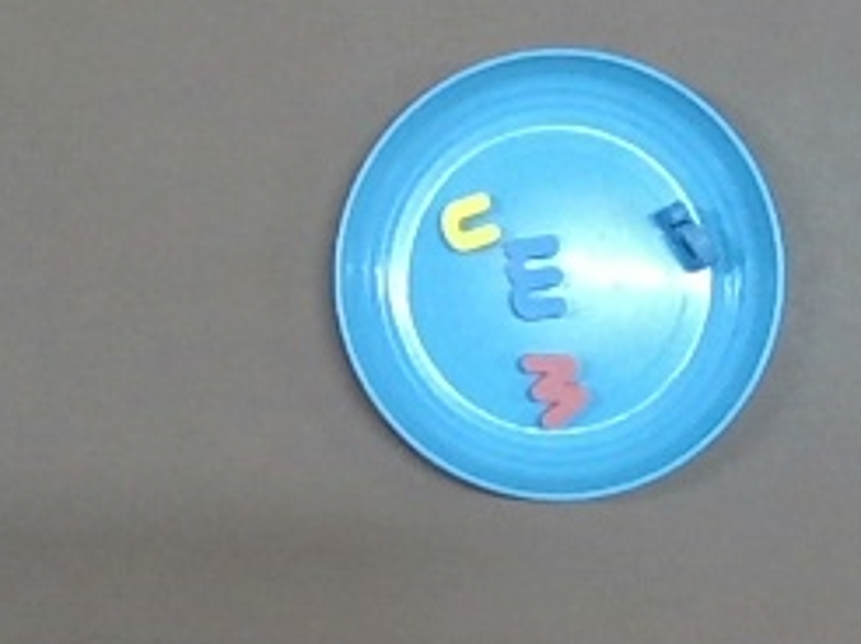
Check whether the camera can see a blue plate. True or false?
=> true
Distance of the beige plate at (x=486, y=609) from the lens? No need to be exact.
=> I can't tell, because I don't see any beige plate.
